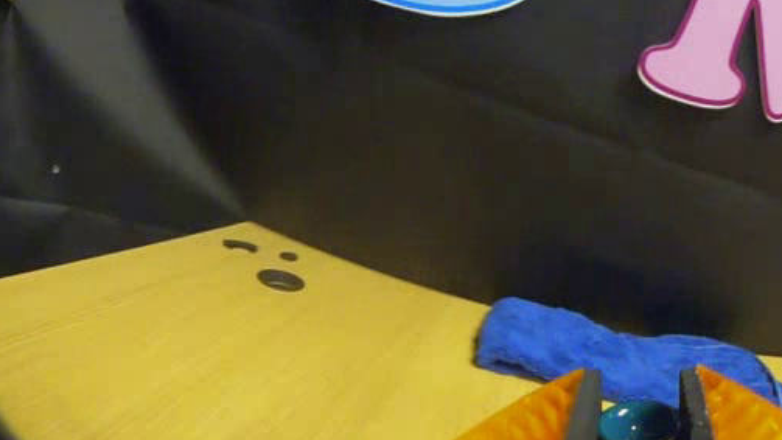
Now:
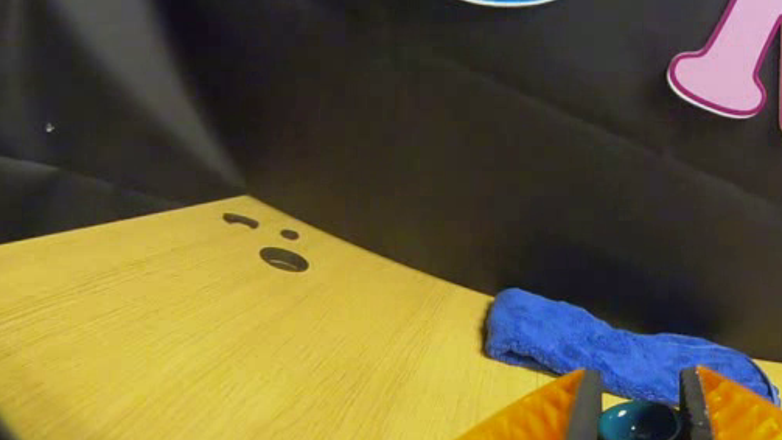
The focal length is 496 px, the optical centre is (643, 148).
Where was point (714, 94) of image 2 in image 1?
[690, 85]
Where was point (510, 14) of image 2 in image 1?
[474, 23]
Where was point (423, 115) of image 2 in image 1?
[402, 131]
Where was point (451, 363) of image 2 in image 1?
[444, 372]
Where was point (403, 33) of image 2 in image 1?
[374, 51]
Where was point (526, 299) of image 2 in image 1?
[520, 307]
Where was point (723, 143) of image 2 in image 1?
[707, 136]
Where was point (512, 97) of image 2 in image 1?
[485, 105]
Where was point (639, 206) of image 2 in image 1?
[627, 206]
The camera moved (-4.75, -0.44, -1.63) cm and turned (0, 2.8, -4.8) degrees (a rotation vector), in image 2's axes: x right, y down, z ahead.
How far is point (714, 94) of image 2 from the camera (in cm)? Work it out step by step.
Same point in image 1: (690, 85)
Lens distortion: too large to triangulate
Depth by eye: about 54.5 cm
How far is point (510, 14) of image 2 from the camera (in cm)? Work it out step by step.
Same point in image 1: (474, 23)
Lens distortion: too large to triangulate
Depth by eye: about 50.0 cm
